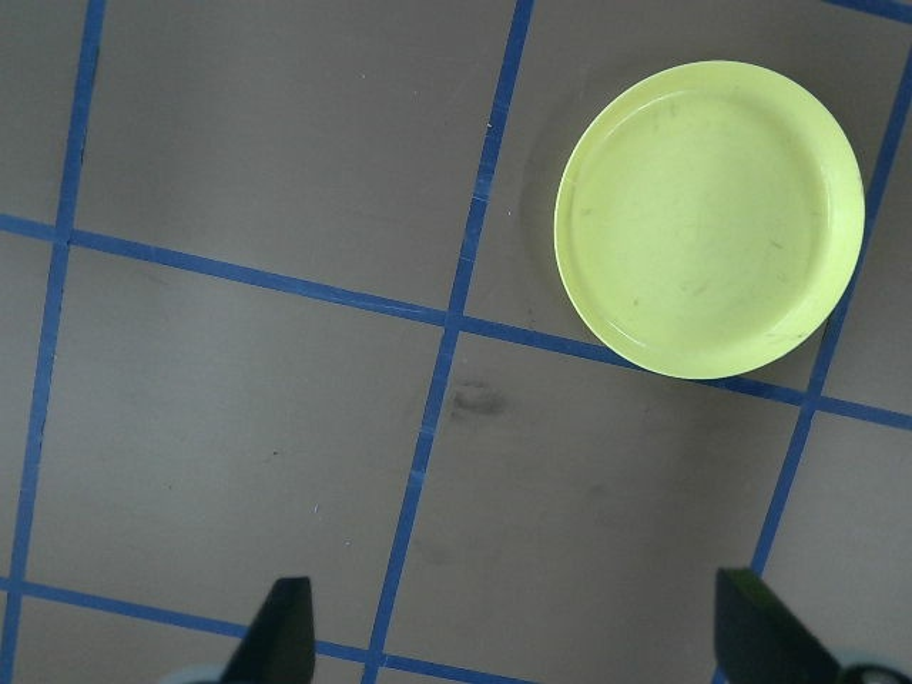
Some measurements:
Let's figure out how wide the yellow plate at pixel [708, 218] is. In inches, please. Number only.
7.3
Checking: how far is the yellow plate at pixel [708, 218] from my camera right now in inches? Number only.
15.9
